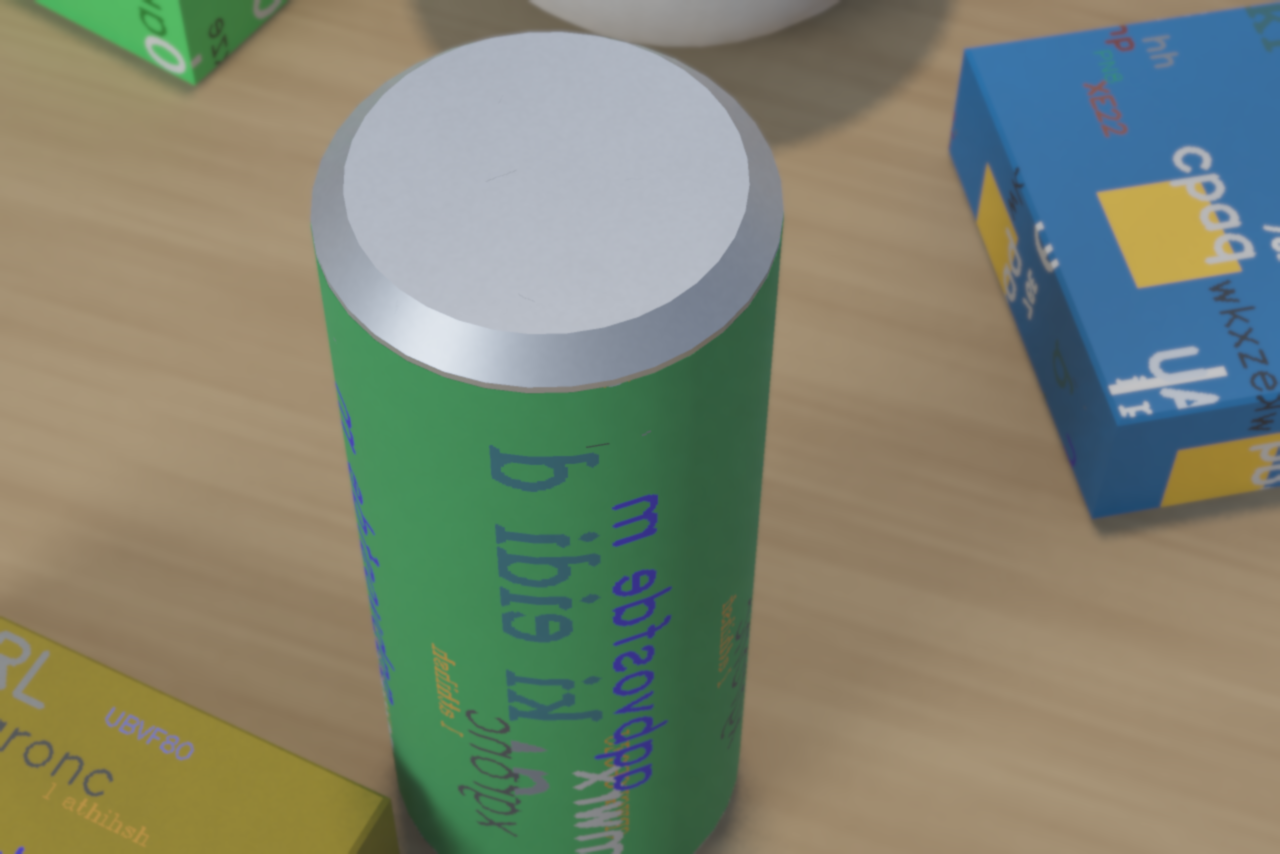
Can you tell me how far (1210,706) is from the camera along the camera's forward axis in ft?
1.258

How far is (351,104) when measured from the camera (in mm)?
460

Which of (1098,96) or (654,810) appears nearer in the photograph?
(654,810)

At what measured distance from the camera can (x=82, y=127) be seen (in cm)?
45.6

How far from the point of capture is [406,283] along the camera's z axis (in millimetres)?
260

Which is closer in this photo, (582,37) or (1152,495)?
(582,37)

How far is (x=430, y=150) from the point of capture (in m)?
0.271

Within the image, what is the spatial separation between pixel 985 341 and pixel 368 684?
4.92 inches

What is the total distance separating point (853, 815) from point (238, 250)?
154 millimetres

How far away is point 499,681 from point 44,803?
76 mm

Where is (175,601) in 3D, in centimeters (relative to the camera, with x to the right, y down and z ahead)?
(-7.5, 2.8, 39.4)

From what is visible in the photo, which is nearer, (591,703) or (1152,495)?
(591,703)

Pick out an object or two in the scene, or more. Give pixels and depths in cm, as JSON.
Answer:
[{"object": "can", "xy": [555, 432], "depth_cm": 26.3}]

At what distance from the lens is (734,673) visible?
13.13 inches

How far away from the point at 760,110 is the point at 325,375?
0.100 meters

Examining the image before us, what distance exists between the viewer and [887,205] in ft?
1.461

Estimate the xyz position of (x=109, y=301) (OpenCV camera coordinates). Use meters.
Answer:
(-0.094, -0.022, 0.431)

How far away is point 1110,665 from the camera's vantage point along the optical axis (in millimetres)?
388
